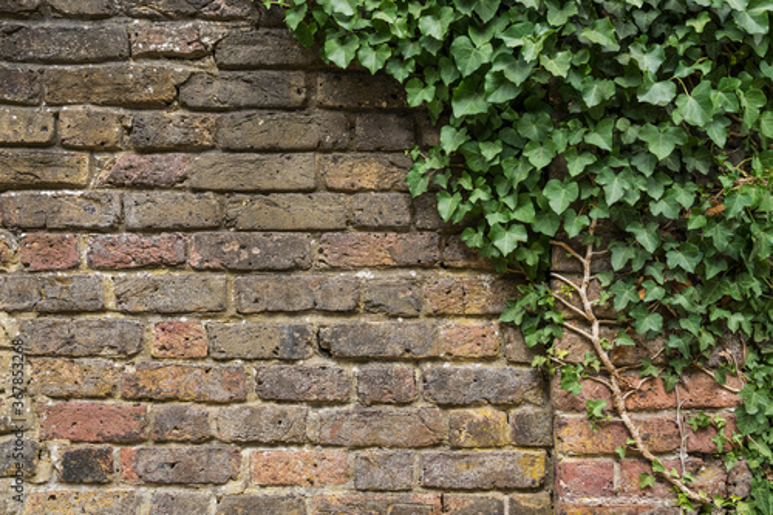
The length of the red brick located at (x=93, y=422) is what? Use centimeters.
That's around 19.1 cm.
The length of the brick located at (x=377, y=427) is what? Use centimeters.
That's around 23.4 cm.
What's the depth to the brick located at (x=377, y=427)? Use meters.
About 1.221 m.
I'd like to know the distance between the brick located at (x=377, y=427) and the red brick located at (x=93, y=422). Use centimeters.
About 51.8 cm apart.
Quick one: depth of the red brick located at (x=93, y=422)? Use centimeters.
I'd say 123.1 cm.
